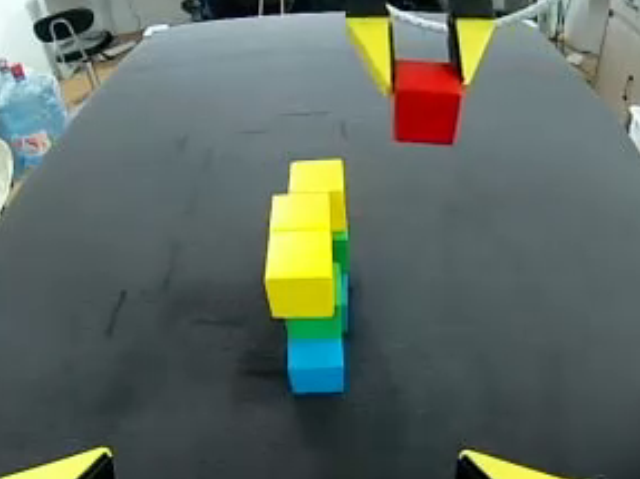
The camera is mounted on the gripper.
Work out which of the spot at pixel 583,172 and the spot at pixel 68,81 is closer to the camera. the spot at pixel 583,172
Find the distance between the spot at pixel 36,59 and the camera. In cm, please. 235.5 centimetres
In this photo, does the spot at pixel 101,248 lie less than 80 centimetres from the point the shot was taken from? yes
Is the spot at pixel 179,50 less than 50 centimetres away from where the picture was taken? no
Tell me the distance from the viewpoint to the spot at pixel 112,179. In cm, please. 43.0 centimetres
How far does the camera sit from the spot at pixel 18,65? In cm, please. 168.2 centimetres
